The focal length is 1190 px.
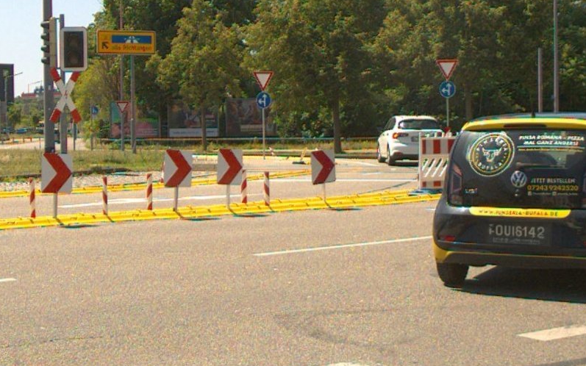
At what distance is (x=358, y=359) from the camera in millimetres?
7602

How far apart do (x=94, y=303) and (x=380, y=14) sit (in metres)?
55.8

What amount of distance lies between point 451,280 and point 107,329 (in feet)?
10.4

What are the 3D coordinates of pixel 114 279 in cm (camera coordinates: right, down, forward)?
(-162, 84, 1075)

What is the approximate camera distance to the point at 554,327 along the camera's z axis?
349 inches

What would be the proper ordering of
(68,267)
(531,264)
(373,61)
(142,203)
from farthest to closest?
1. (373,61)
2. (142,203)
3. (68,267)
4. (531,264)

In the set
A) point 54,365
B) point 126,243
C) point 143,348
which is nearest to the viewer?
point 54,365

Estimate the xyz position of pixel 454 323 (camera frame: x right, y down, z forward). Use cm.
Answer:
(117, 97, 888)

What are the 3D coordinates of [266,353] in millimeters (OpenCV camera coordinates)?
(-178, 1045, 7757)

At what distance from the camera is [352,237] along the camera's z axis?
47.4 feet

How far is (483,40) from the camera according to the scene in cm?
5735

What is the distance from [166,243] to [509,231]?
5.18m

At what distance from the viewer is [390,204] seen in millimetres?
19540

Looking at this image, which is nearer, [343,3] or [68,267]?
[68,267]

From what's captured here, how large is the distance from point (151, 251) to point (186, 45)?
5902cm

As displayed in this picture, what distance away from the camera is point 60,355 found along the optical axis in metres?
7.56

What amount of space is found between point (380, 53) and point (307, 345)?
54225 mm

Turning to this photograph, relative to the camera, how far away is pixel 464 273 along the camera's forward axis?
394 inches

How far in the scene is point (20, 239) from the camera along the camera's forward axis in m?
13.8

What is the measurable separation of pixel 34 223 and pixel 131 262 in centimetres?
362

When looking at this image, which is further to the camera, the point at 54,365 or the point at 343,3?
the point at 343,3

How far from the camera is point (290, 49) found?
63172 mm

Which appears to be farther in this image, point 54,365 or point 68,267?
point 68,267
